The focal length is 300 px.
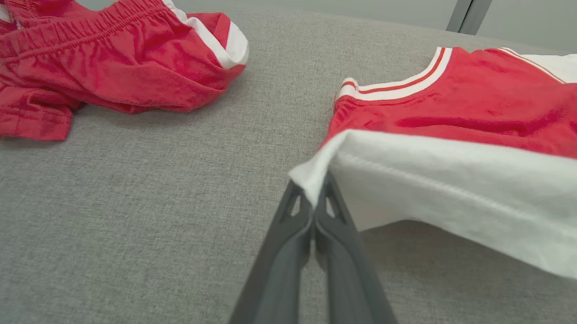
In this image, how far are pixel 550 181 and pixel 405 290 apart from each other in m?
0.079

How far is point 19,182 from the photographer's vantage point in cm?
17.4

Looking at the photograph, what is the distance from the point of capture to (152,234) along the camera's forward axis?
15.6cm

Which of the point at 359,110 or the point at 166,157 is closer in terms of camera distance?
the point at 166,157

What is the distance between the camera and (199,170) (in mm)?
183

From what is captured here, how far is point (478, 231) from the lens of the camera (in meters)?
0.104

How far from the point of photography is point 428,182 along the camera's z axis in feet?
0.326

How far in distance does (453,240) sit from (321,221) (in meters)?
0.116

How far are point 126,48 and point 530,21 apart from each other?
839mm

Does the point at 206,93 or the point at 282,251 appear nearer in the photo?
the point at 282,251

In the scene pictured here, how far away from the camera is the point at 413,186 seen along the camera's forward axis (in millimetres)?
100

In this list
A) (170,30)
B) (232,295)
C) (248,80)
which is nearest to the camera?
(232,295)

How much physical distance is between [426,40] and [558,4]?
0.561m

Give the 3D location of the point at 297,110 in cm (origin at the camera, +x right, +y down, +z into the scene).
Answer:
(0.7, -3.8, 22.3)

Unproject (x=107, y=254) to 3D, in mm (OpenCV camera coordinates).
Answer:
(-88, 45, 149)

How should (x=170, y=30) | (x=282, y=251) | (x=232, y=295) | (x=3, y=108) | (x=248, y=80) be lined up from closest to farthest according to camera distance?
(x=282, y=251), (x=232, y=295), (x=3, y=108), (x=170, y=30), (x=248, y=80)

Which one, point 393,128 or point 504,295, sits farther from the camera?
point 393,128

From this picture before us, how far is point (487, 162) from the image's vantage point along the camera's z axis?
95mm

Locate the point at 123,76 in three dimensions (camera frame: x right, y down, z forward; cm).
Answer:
(-9.8, -5.1, 18.3)

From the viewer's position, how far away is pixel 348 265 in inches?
2.67

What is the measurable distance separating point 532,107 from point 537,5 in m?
0.631

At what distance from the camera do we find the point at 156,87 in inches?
7.31

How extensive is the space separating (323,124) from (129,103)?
0.124 meters
